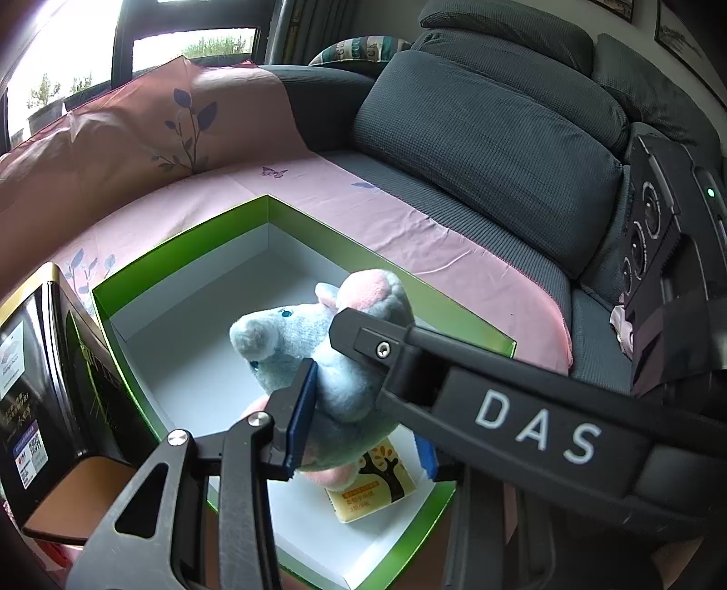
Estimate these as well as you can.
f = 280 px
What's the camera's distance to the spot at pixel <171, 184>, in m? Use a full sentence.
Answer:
The camera sees the spot at pixel <171, 184> at a depth of 0.373 m.
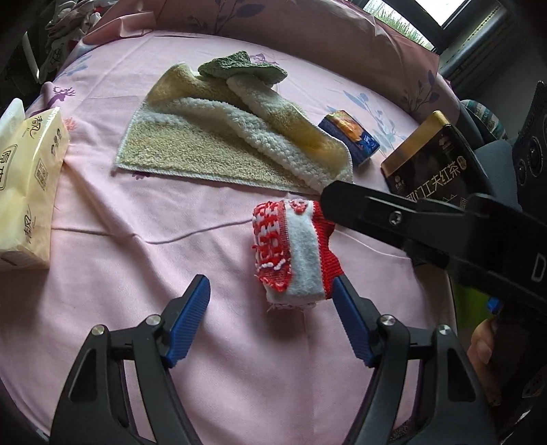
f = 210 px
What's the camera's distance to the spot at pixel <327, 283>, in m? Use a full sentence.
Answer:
The camera sees the spot at pixel <327, 283> at a depth of 0.113 m.
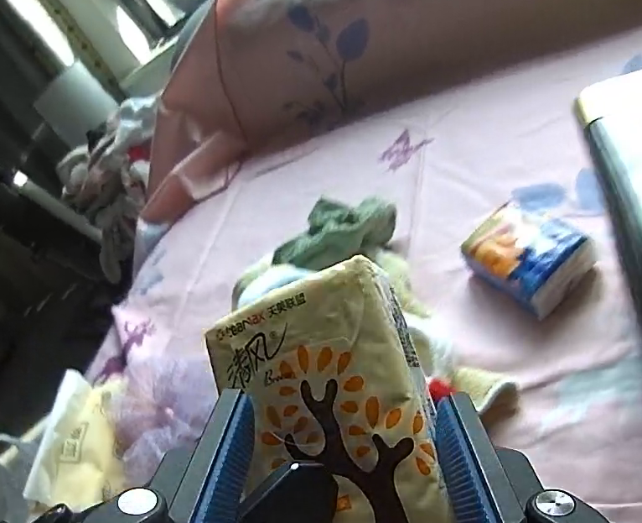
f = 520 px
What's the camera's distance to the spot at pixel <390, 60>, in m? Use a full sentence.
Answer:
The camera sees the spot at pixel <390, 60> at a depth of 0.567 m.
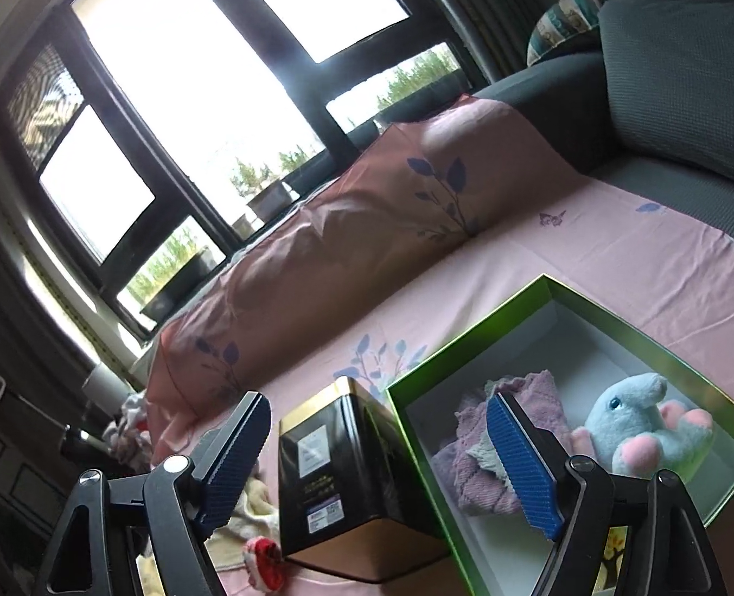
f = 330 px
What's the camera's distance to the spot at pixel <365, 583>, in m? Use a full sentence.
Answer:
The camera sees the spot at pixel <365, 583> at a depth of 0.229 m.
